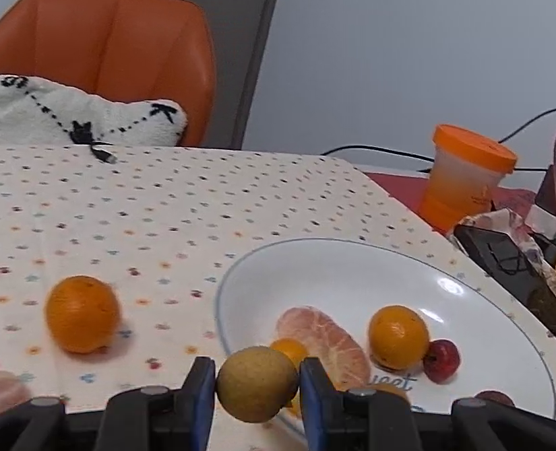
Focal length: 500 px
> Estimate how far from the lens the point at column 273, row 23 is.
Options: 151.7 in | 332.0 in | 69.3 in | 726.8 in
69.3 in
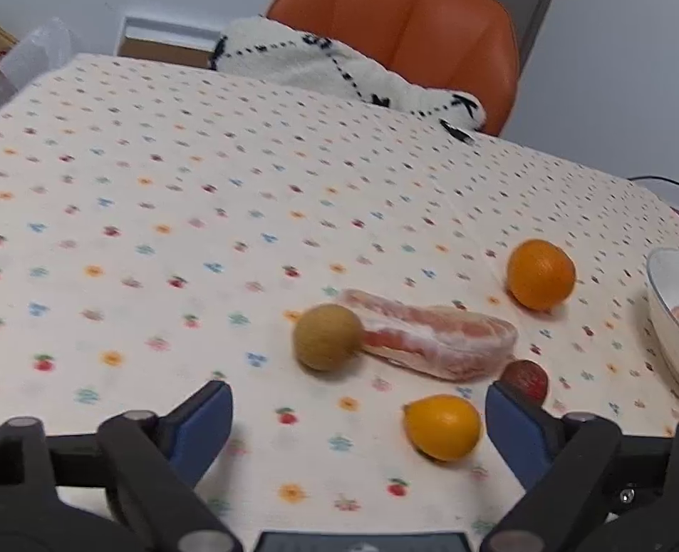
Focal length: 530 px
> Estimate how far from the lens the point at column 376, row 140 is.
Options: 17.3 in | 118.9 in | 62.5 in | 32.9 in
17.3 in
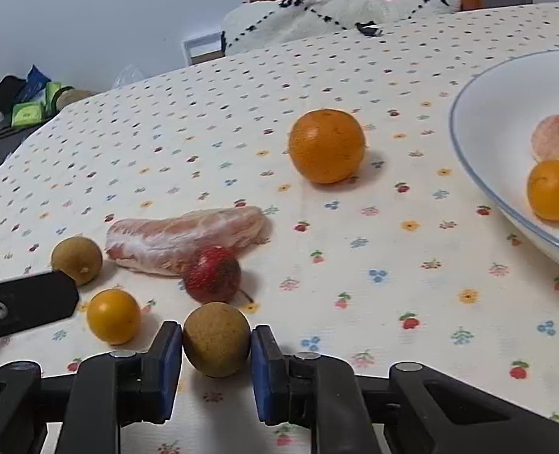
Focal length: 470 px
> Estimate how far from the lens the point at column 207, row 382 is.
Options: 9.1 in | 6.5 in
6.5 in
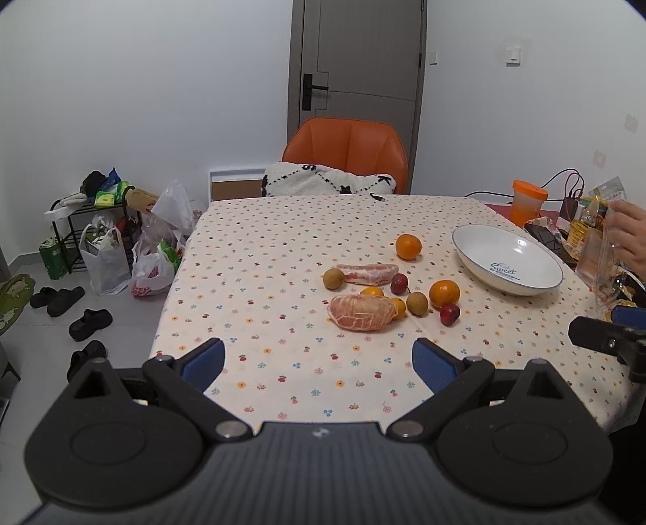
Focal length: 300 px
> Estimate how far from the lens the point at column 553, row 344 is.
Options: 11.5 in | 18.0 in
11.5 in
